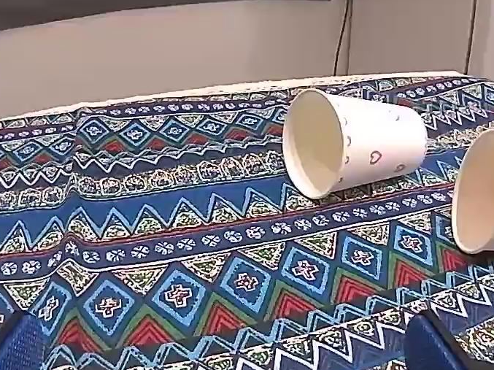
What's the physical length of the object at <354, 151>?
104 mm
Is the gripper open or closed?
It is open.
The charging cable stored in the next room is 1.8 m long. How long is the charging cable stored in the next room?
The charging cable is 1.8 m long.
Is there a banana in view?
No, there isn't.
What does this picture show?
Two paper cups lie on their sides on a colourful patterned cloth, with the blue tips of a gripper at the bottom corners.
